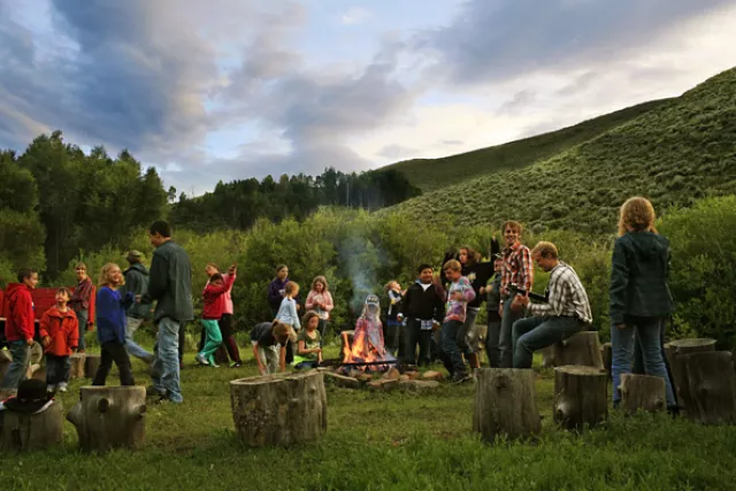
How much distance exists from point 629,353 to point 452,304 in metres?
3.69

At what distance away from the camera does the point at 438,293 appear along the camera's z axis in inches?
448

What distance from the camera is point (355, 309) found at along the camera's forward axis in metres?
20.3

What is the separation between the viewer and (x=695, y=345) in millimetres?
6895

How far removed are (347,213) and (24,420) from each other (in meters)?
21.3

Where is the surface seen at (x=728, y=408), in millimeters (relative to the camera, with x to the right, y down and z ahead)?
(3350, 1517, 5824)

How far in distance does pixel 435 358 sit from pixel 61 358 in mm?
6963

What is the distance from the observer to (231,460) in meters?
5.23

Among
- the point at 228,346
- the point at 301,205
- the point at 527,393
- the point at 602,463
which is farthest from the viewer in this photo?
the point at 301,205

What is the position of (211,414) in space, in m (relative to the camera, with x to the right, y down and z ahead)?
(-1.87, 2.02, 7.48)

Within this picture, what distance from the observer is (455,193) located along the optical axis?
58.1 meters

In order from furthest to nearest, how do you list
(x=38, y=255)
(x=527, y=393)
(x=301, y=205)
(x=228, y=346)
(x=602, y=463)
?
(x=301, y=205) > (x=38, y=255) > (x=228, y=346) > (x=527, y=393) > (x=602, y=463)

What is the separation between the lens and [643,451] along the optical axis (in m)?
4.80

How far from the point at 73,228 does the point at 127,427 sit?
39.3 metres

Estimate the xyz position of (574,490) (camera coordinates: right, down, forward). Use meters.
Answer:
(1.36, 1.61, 4.12)

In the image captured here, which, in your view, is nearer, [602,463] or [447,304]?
[602,463]

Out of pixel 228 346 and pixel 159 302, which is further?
pixel 228 346

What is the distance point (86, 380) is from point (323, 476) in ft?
24.8

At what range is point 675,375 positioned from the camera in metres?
6.23

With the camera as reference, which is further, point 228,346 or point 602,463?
point 228,346

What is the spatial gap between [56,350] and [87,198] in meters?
35.4

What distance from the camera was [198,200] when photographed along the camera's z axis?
66.4 meters

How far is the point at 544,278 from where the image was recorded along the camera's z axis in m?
17.7
